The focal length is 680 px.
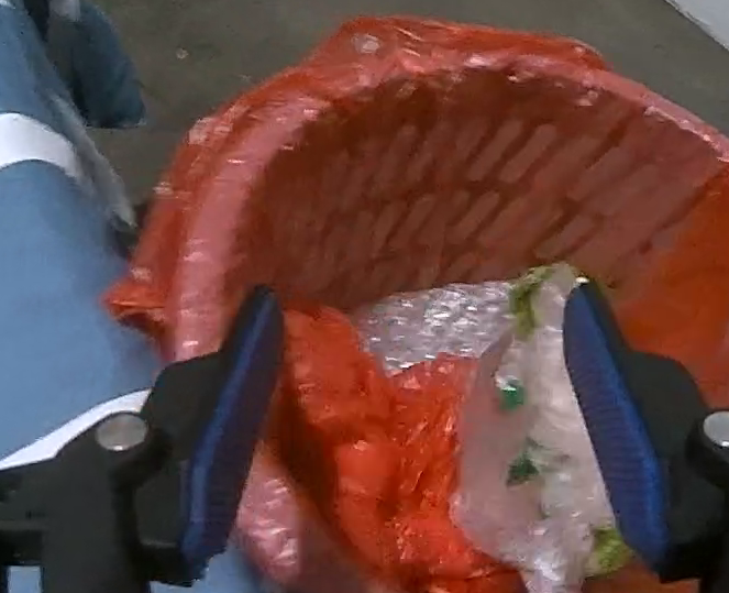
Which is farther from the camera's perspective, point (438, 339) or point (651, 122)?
point (438, 339)

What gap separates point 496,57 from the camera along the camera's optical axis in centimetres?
27.8

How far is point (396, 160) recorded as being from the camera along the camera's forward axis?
0.29m

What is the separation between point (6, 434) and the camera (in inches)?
6.58

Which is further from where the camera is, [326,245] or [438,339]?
[438,339]

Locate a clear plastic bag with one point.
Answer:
[540,443]

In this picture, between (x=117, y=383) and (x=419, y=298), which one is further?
(x=419, y=298)

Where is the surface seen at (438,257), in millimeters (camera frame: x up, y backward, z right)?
(20, -361, 39)

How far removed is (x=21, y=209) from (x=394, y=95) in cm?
15.0

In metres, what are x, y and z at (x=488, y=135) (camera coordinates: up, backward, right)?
(0.075, -0.307, 0.058)

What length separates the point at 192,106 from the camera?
3.036ft

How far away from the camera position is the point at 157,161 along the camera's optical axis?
86.4 centimetres

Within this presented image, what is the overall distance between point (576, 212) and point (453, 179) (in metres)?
0.08

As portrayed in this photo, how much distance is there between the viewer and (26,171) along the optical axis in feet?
0.70

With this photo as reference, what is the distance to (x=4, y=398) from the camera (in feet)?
0.57

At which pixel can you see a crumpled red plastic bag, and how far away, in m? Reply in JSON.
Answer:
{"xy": [386, 476], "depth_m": 0.264}

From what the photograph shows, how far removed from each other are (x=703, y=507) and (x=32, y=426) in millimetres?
164

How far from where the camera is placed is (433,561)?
0.28m

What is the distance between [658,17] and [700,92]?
9.66 inches
